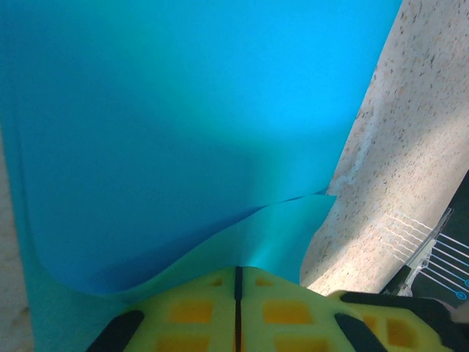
In the wrist camera view, aligning the jaws with the turquoise sheet at [163, 121] takes a move of 0.014 m left and 0.057 m up.
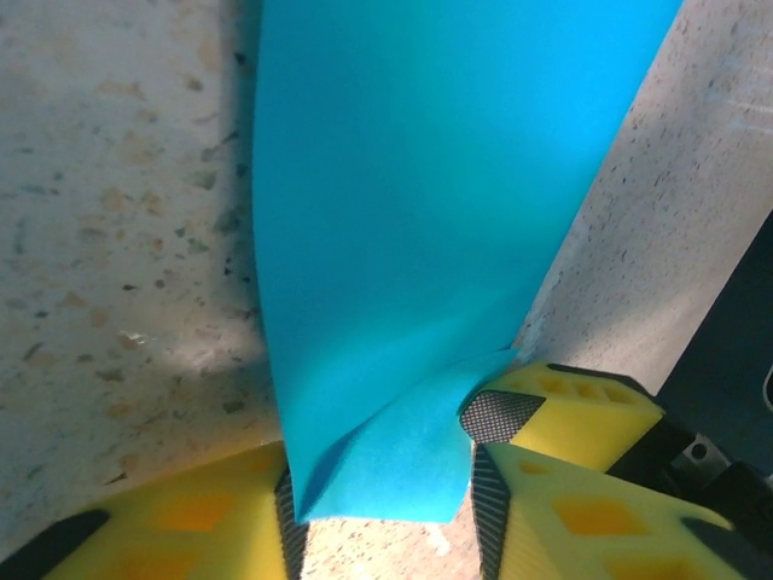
In the wrist camera view, aligning the jaws with the paper at [433, 133] takes a move of 0.006 m right and 0.060 m up.
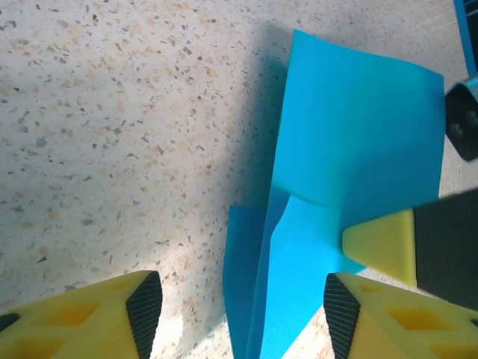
In the wrist camera view, aligning the jaws with the paper at [359, 151] takes a move of 0.067 m right and 0.011 m up.
